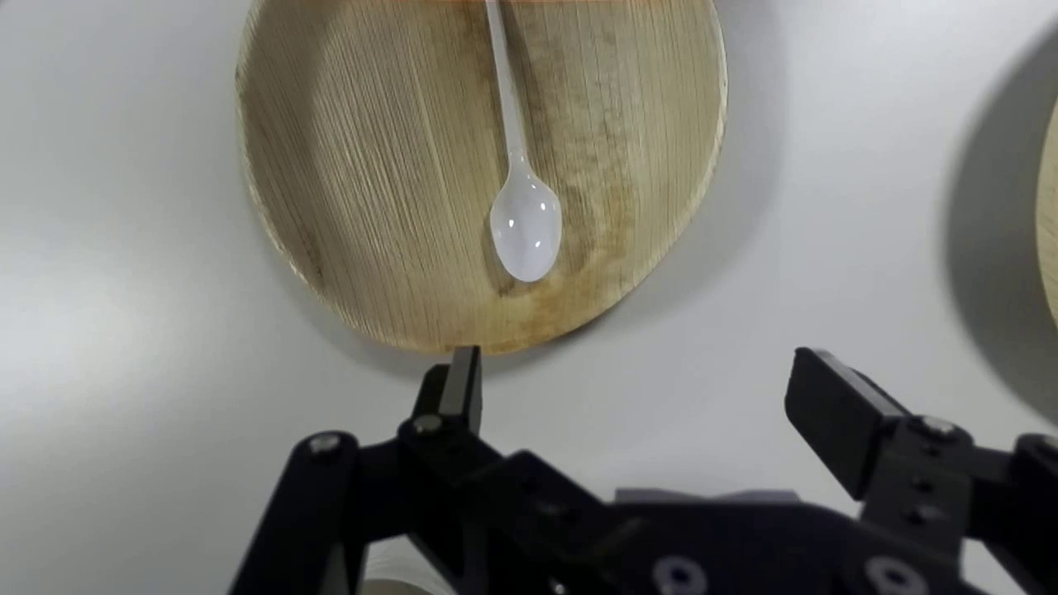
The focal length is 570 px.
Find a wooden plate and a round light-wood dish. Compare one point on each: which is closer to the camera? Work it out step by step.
Wooden plate: at (376, 162), depth ≈ 31.1 cm
Round light-wood dish: at (1048, 162), depth ≈ 23.3 cm
Comparison: 23.3 < 31.1
Closer: round light-wood dish
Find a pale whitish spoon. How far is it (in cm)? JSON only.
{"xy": [526, 209], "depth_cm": 28.5}
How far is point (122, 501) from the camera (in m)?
0.345
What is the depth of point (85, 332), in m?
0.345
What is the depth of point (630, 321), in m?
0.296
